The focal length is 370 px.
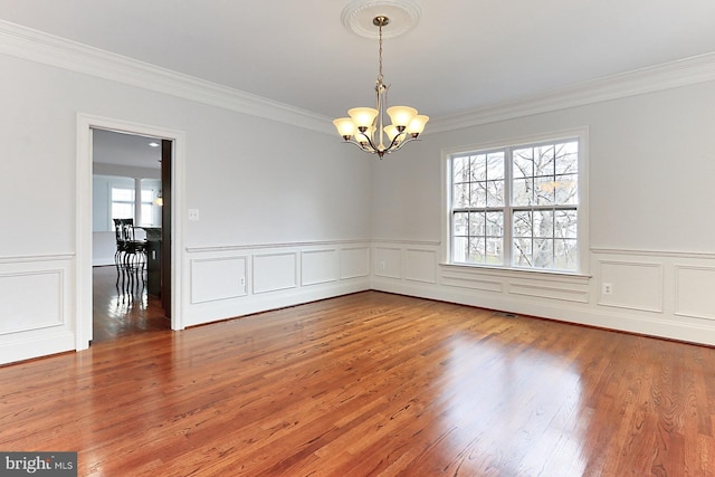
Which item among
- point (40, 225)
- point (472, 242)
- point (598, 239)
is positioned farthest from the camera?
point (472, 242)

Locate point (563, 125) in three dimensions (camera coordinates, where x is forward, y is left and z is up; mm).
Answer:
(4371, -2415, 1322)

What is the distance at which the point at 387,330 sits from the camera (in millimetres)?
4051

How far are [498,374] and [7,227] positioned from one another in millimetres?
4087

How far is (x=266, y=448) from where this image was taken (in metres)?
1.91

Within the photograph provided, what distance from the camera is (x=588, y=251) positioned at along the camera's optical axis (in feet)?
13.9

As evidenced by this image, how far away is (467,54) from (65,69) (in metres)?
3.54

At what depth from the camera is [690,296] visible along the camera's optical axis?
12.0 ft

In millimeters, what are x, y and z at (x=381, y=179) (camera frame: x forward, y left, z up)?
(6230, -401, 989)

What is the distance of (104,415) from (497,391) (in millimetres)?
2506

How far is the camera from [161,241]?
4926mm

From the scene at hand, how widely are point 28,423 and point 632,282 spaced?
17.0ft

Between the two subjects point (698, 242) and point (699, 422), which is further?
point (698, 242)

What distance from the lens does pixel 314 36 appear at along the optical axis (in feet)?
9.98

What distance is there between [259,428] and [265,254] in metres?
2.96

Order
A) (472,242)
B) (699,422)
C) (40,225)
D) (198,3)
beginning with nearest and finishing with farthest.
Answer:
(699,422) < (198,3) < (40,225) < (472,242)

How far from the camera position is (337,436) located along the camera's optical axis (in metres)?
2.03

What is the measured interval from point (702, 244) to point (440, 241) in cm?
283

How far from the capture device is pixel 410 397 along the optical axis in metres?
2.49

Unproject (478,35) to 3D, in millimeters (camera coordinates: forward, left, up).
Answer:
(3006, -977, 1638)

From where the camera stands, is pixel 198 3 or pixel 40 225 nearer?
pixel 198 3

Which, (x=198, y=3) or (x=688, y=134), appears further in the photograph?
(x=688, y=134)

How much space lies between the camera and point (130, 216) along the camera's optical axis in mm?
10789
